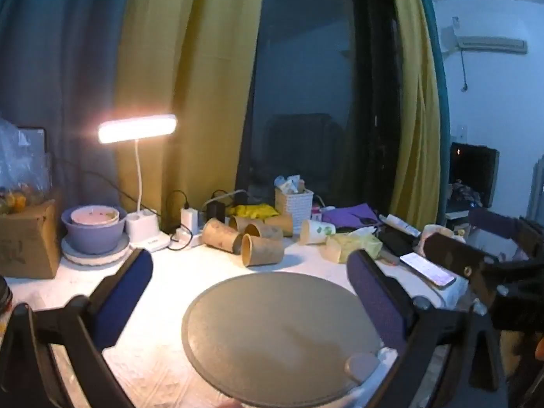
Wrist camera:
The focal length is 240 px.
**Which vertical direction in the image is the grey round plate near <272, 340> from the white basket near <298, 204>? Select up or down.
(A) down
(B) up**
(A)

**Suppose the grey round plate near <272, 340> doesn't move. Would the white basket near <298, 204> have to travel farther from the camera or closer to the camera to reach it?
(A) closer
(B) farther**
(A)

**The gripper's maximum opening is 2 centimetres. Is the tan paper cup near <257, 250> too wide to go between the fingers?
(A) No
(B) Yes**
(B)

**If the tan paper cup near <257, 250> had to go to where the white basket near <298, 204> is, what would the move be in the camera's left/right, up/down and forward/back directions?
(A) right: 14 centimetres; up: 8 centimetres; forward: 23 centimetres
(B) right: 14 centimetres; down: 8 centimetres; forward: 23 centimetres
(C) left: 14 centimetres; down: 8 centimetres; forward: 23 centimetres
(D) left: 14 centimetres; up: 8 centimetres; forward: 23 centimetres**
(A)

